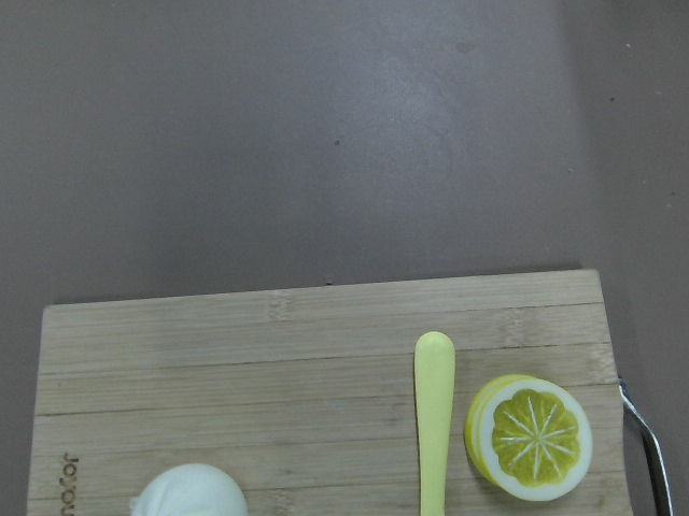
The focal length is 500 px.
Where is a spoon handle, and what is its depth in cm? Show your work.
Location: (434, 354)
Edge pixels: (418, 423), (450, 423)
Size in the image = 450 - 418 = 32 px
Actual size ≈ 1.7 cm
Distance from the camera = focal length · actual size / size in the image = 500 · 1.7 / 32 = 26.6 cm
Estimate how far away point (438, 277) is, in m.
0.31
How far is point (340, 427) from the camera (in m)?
0.28
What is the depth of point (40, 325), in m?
0.31
